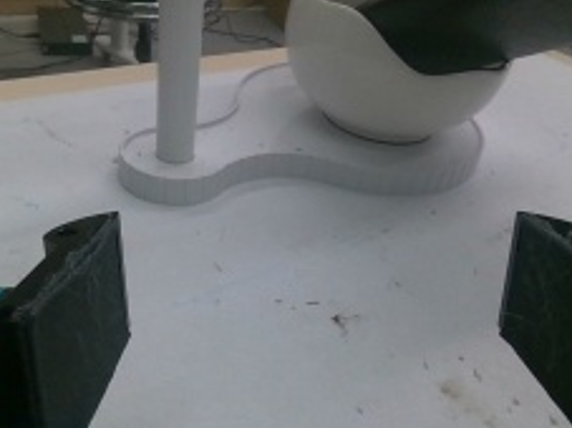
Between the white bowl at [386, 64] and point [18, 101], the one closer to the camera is the white bowl at [386, 64].
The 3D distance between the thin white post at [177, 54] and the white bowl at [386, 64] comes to 10.9 cm.
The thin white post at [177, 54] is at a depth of 25.8 cm.
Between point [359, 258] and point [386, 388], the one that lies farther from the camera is point [359, 258].
